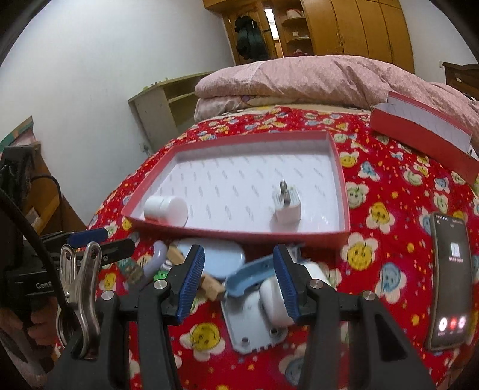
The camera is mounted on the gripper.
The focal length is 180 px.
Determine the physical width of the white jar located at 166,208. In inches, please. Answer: 1.3 in
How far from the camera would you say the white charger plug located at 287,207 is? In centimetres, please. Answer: 16.6 cm
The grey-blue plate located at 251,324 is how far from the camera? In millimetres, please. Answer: 125 mm
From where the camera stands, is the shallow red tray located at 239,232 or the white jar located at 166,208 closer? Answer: the shallow red tray
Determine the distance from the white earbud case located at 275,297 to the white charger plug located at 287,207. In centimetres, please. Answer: 8.1 cm
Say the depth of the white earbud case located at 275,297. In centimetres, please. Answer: 12.1 cm
